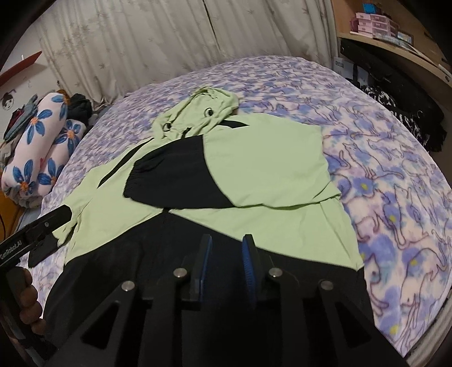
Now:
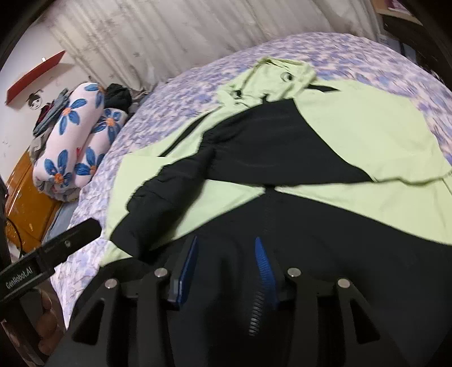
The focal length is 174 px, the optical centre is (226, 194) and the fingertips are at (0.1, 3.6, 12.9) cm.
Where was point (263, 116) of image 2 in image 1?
[177, 151]
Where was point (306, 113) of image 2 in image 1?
[207, 149]
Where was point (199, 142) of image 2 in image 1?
[130, 170]
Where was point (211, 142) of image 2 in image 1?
[137, 172]
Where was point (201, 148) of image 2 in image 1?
[130, 175]
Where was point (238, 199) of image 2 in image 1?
[146, 216]
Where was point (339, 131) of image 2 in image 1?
[228, 165]
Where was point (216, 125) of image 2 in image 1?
[144, 156]
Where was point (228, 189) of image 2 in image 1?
[142, 208]
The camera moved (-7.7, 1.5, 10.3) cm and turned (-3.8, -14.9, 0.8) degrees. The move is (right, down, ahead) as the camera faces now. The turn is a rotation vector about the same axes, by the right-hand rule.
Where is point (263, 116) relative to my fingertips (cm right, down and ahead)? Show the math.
In image 1: (177, 151)
Lens distortion: too large to triangulate
Estimated depth ≈ 26.1 cm
Right of the camera ≈ 6.2 cm
Down from the camera ≈ -12.9 cm
From the fingertips = (right, down, depth) - fingertips = (6.2, -12.9, 26.1) - (0.1, 3.6, 12.9) = (6.1, -16.5, 13.2) cm
Between the fingers? no
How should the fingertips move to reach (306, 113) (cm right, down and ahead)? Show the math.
In image 1: (207, 149)
Lens distortion: too large to triangulate
Estimated depth ≈ 23.6 cm
Right of the camera ≈ 12.8 cm
Down from the camera ≈ -13.1 cm
From the fingertips = (right, down, depth) - fingertips = (12.8, -13.1, 23.6) - (0.1, 3.6, 12.9) = (12.7, -16.7, 10.7) cm
Between the fingers? no
